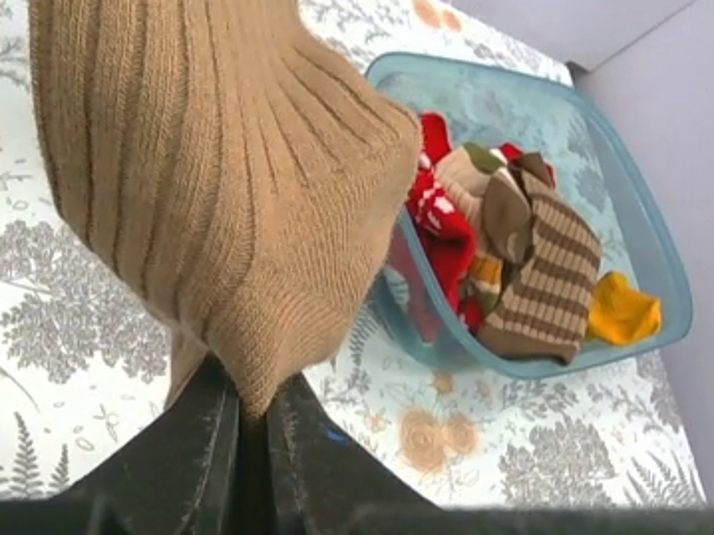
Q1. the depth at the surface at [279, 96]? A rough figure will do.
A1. 13 centimetres

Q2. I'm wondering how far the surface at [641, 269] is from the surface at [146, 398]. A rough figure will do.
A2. 50 centimetres

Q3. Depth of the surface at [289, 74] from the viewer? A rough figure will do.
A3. 13 centimetres

